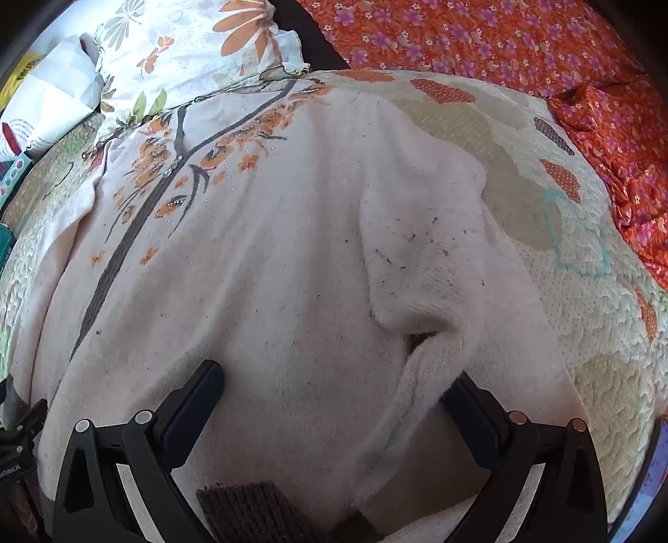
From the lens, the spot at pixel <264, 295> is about 12.9 cm away.
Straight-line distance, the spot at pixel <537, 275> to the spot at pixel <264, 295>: 16.8 cm.
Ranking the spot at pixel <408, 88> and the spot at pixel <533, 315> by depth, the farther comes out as the spot at pixel <408, 88>.
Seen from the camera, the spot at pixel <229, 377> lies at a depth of 10.9 cm.
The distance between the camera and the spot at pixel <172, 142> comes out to 22.2 cm.
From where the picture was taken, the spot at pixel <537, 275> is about 12.6 cm away.
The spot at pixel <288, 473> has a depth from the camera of 8.7 cm.
